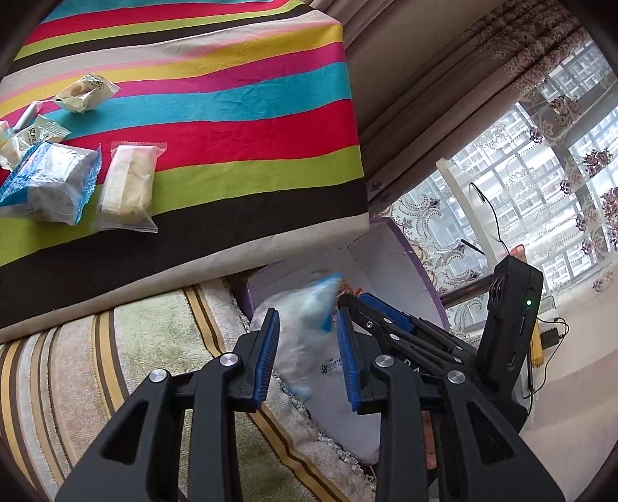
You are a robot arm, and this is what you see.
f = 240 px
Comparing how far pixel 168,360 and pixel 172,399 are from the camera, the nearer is pixel 172,399.
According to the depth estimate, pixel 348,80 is 265 millimeters from the camera.
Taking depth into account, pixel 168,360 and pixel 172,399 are 47 millimeters apart.
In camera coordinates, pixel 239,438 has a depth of 84 millimeters.
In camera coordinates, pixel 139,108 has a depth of 168 millimeters.
